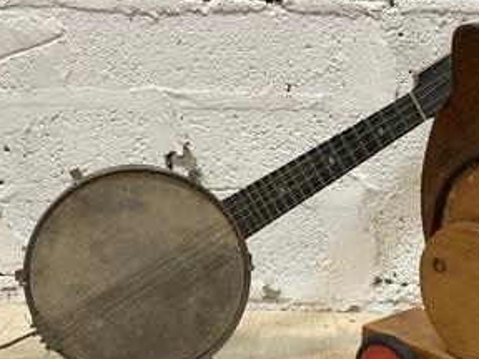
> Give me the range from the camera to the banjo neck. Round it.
1.3 metres
